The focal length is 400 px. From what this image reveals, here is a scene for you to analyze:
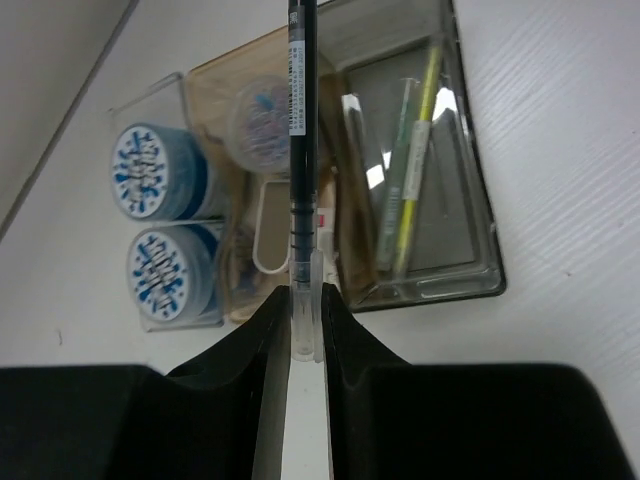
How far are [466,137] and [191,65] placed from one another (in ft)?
0.753

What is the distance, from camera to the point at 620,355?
21.5cm

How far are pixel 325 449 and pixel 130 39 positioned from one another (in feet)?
1.263

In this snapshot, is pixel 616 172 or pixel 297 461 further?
pixel 297 461

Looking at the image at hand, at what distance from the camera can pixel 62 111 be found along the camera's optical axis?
39.6 centimetres

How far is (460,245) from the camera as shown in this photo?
24.5 cm

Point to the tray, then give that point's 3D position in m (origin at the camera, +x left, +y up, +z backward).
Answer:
(487, 262), at (-0.100, -0.012, -0.239)

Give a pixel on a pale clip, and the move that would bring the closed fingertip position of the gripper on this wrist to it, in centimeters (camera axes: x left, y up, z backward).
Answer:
(268, 235), offset (2.9, 2.4, -10.6)

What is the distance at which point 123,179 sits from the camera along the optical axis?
26.2 cm

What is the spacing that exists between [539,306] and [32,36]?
441 mm

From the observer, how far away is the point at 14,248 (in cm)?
44.7

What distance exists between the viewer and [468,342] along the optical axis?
0.248 meters

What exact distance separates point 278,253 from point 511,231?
14.2 centimetres

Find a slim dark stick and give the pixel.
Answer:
(299, 120)

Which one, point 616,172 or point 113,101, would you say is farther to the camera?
point 113,101

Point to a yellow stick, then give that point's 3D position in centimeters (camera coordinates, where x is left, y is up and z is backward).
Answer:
(415, 170), at (-6.0, 4.6, -25.3)

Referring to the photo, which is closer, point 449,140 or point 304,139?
point 304,139

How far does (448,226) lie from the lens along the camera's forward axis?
0.811 feet

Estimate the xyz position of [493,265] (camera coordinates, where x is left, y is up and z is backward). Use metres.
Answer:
(-0.104, -0.014, -0.238)

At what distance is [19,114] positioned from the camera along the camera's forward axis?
37.7 centimetres

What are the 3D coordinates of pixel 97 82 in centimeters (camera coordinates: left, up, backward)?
(21.4, 15.3, -37.3)
